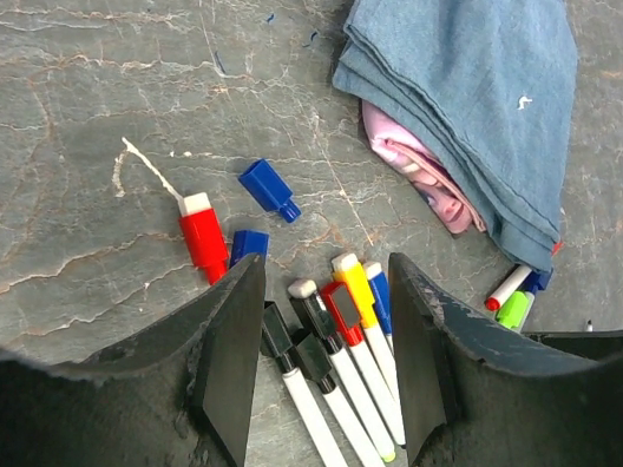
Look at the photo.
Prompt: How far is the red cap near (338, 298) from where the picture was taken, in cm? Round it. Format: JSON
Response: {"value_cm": 23}

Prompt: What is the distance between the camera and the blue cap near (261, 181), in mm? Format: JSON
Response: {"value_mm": 215}

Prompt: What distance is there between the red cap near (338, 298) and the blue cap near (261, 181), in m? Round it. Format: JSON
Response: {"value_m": 0.07}

